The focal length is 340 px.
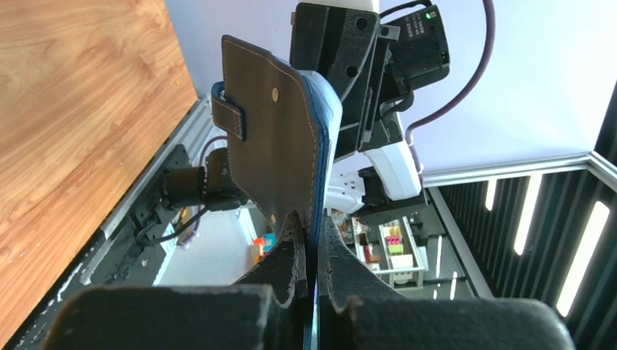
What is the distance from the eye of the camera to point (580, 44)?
2.270 feet

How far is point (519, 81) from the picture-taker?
2.430 feet

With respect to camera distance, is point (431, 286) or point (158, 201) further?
point (431, 286)

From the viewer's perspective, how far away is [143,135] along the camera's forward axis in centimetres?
51.4

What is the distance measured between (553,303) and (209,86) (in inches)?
142.49

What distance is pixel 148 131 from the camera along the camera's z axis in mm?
529

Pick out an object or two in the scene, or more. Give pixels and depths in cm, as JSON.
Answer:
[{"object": "card holder", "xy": [275, 137], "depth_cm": 14.1}]

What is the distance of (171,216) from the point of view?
547mm

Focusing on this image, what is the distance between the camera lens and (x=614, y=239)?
227.2 centimetres

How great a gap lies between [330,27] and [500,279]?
4428 mm

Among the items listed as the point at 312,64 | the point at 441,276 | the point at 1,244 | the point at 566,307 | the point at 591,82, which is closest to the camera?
the point at 312,64

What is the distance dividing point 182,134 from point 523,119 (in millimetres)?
755

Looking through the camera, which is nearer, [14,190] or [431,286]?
[14,190]

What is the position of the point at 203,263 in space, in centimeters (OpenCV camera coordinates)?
(-20.1, 16.8, 65.6)

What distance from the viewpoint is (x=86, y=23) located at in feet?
1.377

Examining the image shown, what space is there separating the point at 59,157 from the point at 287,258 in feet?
1.198

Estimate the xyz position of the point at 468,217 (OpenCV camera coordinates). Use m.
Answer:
(2.049, 0.549, 4.328)

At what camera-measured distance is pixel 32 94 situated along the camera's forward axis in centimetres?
33.3
